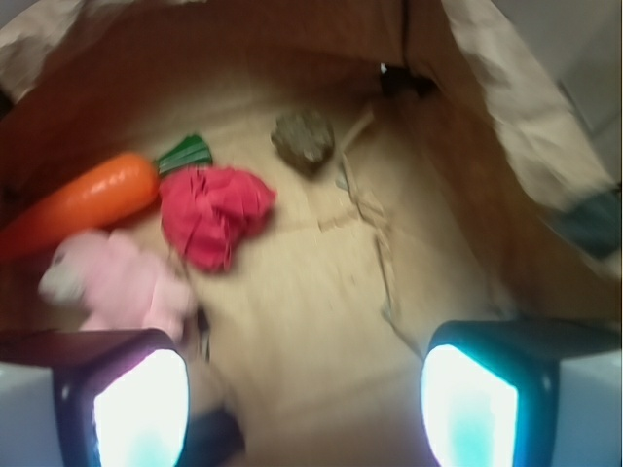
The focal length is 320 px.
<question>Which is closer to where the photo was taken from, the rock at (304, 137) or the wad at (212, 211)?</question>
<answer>the wad</answer>
